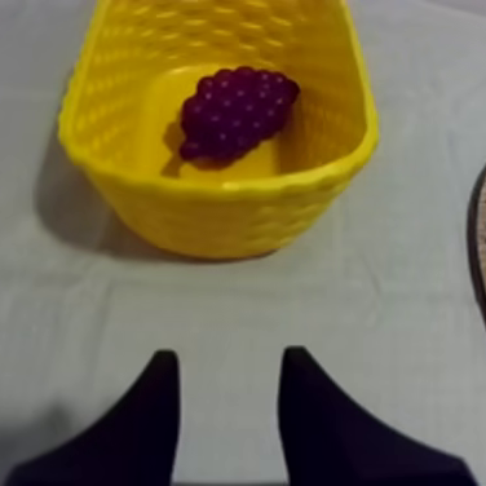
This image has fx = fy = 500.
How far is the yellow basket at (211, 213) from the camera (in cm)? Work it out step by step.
Physical size ≈ 18.3 cm
Edges: (58, 129), (378, 129)
Apparent size = 378 − 58 = 320 px
Distance from the camera = focal length × physical size ÷ apparent size = 500 × 18.3 ÷ 320 = 28.6 cm
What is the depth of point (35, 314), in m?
0.335
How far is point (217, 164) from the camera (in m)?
0.385
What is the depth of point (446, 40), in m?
0.486
